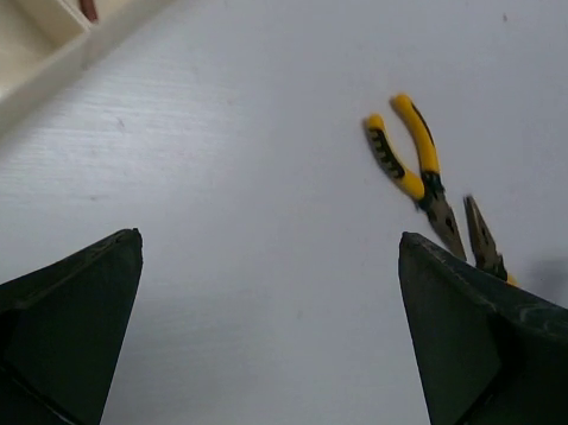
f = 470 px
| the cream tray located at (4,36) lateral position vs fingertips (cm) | left 16 |
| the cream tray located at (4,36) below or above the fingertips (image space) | above |
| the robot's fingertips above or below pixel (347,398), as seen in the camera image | above |
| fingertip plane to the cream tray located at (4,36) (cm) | 16 |
